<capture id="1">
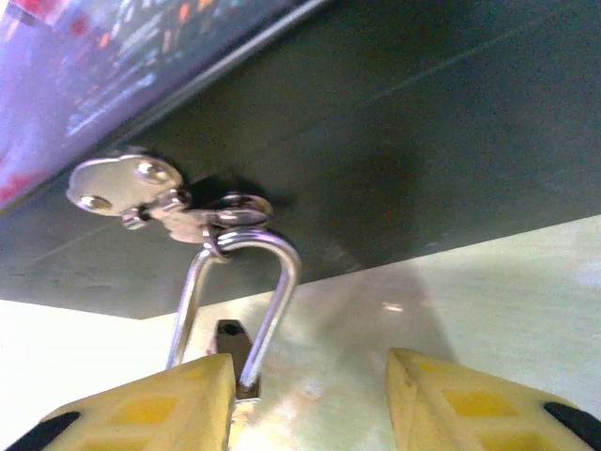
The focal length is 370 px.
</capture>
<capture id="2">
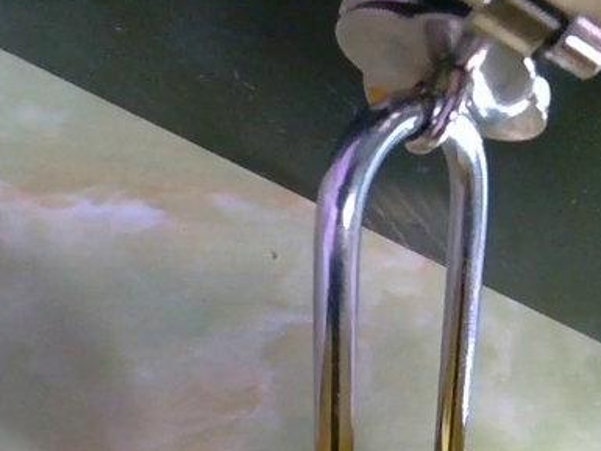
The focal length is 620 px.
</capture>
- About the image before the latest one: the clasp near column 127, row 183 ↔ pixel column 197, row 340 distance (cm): 10.4
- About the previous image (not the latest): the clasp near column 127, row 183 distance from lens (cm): 6.0
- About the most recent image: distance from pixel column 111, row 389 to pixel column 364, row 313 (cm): 4.6
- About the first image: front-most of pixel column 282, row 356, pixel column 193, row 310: pixel column 193, row 310
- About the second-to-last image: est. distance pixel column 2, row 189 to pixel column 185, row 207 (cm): 3.8
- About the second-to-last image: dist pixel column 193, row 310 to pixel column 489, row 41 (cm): 7.7
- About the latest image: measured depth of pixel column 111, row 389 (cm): 9.9
